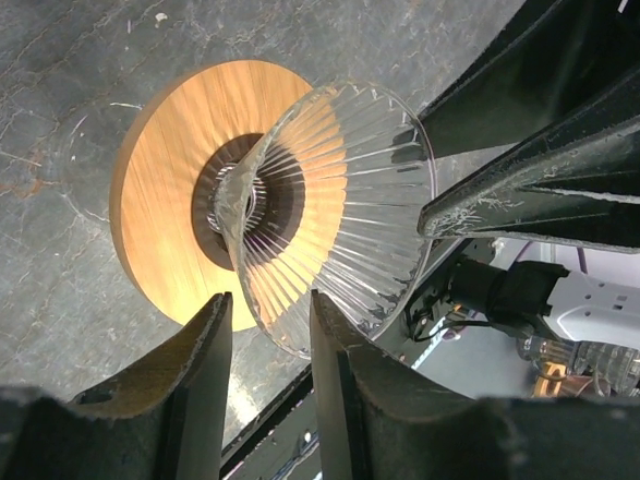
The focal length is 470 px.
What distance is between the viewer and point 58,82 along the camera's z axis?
0.864ft

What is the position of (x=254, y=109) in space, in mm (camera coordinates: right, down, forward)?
(-28, -54, 194)

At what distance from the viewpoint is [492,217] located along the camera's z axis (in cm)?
17.7

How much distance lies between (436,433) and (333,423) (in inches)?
1.75

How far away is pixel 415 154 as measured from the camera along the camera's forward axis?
7.25 inches

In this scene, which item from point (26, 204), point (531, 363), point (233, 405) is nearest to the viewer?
point (26, 204)

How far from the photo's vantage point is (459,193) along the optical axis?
168mm

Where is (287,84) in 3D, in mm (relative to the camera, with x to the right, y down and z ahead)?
(-15, -67, 202)

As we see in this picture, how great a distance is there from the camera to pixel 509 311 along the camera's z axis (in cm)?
56.1

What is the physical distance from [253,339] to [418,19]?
0.35m

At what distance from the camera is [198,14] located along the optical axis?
31.5 centimetres

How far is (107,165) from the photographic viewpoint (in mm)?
296

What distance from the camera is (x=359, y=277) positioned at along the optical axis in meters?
0.20

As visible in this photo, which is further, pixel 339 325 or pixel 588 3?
pixel 588 3

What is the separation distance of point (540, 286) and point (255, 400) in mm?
342

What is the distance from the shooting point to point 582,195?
177mm

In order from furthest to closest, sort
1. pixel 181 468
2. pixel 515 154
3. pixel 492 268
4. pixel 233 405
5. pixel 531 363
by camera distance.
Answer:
pixel 531 363
pixel 492 268
pixel 233 405
pixel 515 154
pixel 181 468

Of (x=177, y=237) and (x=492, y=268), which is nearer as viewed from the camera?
(x=177, y=237)

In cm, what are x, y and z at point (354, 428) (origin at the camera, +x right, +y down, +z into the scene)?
(0.5, 2.5, 6.4)

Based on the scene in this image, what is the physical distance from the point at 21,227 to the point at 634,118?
0.978ft

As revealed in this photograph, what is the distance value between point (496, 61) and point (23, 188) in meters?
0.26

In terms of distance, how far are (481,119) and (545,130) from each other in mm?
42

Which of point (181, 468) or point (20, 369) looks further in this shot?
point (20, 369)
